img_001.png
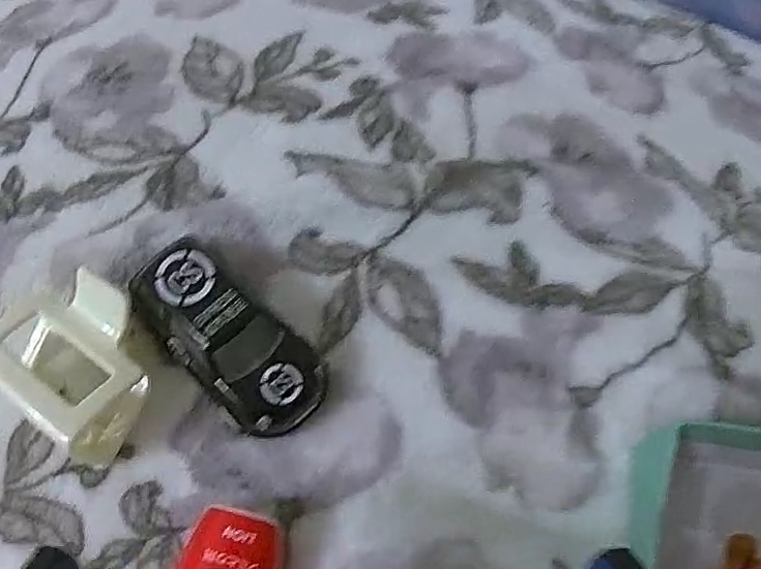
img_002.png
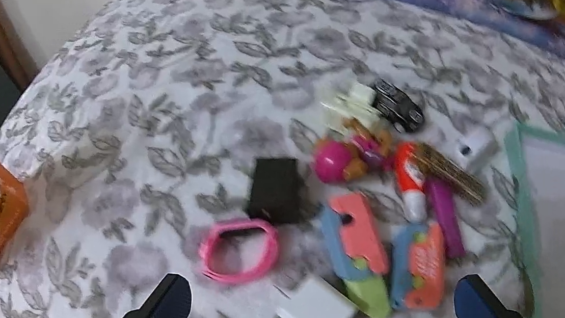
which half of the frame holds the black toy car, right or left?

Right.

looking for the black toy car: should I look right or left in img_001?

Left.

